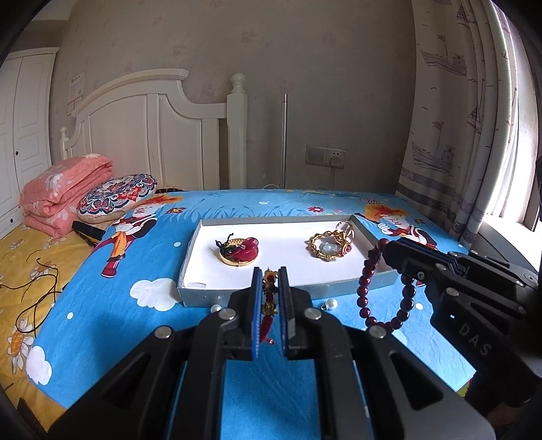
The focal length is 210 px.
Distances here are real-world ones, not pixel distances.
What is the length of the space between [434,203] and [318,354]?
0.726 m

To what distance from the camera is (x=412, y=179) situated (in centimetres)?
59.7

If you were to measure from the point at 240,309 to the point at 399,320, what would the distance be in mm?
136

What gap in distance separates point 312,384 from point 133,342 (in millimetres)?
194

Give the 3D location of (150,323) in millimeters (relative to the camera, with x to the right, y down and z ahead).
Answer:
(-142, 119, 197)

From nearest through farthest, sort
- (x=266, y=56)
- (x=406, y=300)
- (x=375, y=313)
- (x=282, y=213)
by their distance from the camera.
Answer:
(x=406, y=300) < (x=375, y=313) < (x=282, y=213) < (x=266, y=56)

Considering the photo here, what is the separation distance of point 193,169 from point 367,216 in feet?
2.608

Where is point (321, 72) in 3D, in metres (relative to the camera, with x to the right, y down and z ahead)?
(0.221, -0.654, 0.716)

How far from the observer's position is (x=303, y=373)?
16.1 cm

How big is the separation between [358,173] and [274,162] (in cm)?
39.1

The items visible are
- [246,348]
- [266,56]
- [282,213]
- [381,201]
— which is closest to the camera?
[246,348]

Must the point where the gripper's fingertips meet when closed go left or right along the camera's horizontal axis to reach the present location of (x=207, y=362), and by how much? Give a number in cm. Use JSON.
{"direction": "left", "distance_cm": 2.0}

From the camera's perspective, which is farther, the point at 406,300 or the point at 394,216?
the point at 394,216

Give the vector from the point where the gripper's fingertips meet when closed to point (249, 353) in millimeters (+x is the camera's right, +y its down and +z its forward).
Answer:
(-7, 14, -63)

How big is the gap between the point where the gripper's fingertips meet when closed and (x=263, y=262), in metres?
0.182

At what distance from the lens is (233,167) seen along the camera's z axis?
886 mm

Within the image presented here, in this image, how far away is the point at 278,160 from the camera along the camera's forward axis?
916 mm

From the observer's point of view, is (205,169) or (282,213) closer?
(282,213)

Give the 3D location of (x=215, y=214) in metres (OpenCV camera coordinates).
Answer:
(-0.122, -0.019, 0.456)

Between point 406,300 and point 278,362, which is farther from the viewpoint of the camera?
point 278,362

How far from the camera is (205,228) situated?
14.26 inches

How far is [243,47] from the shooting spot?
2.281ft

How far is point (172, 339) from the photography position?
6.3 centimetres

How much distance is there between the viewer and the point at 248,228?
373mm

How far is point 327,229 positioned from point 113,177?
126.2 centimetres

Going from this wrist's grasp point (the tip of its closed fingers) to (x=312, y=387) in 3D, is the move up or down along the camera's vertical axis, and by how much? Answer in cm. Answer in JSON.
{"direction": "down", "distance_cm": 11.7}

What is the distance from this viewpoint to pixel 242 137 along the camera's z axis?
2.727 feet
